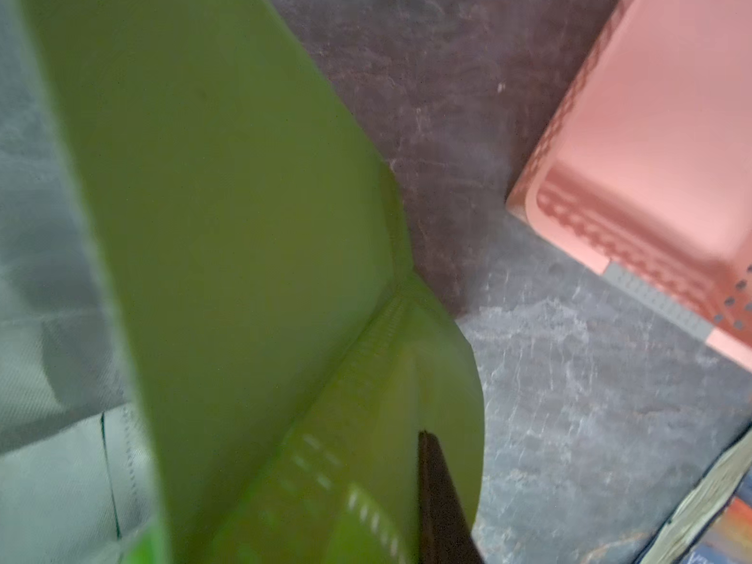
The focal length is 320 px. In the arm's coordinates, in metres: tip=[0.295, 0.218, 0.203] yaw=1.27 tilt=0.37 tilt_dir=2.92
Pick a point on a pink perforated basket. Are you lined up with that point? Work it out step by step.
Pink perforated basket: pixel (701, 173)
Going straight down, the gripper lands at: (421, 310)
Offset right in the picture ≈ 0.232 m
Offset up in the picture ≈ 0.112 m
Picture right, in the arm's axes = (cos(yaw), sin(yaw)) = (cos(1.27), sin(1.27)) = (0.296, 0.955)
Picture up, in the arm's axes = (-sin(yaw), cos(yaw)) = (-0.955, 0.296)
Move = offset right × picture right + offset up × picture up = 0.232 × (0.296, 0.955) + 0.112 × (-0.955, 0.296) = (-0.038, 0.255) m
New position = tip + move = (0.295, 0.218) + (-0.038, 0.255) = (0.257, 0.473) m
Length of the move = √((-0.038)² + 0.255²) = 0.258 m
Lined up (within 0.02 m)? 0.258 ≥ 0.02, so no
